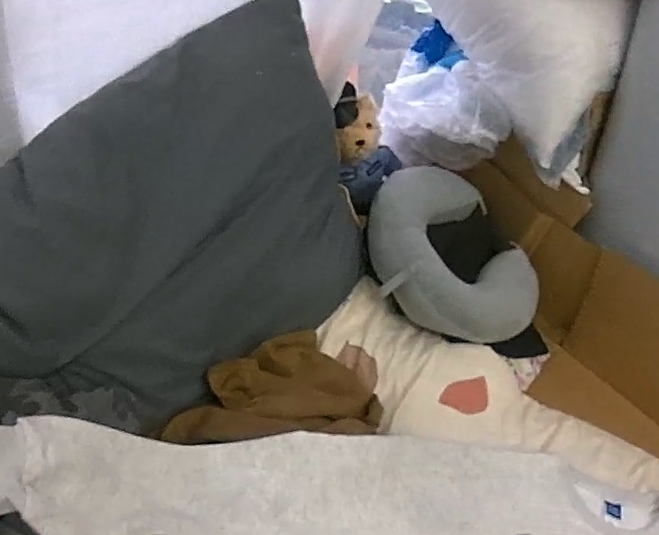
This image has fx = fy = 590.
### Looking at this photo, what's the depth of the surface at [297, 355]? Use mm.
751mm

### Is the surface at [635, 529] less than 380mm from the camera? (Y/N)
N

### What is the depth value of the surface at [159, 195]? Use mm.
600mm

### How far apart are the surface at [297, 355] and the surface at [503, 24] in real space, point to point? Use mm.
550mm

